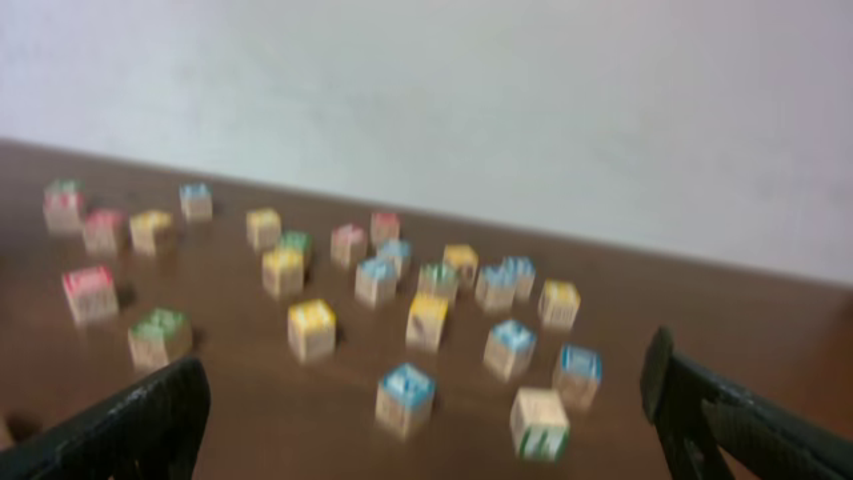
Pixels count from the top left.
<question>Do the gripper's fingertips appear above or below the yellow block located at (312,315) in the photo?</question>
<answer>Below</answer>
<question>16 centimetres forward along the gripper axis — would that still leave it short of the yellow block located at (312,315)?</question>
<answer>Yep</answer>
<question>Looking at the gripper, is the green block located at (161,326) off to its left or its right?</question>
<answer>left</answer>
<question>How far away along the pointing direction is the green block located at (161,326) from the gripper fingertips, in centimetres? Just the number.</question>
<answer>19.0</answer>
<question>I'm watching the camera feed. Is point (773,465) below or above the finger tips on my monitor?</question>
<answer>Below</answer>
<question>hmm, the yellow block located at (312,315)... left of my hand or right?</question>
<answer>left</answer>
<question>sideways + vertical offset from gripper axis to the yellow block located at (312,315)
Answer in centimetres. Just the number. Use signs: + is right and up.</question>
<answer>-9.1, -13.2</answer>
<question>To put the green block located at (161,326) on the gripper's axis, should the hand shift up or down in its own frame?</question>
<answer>down</answer>
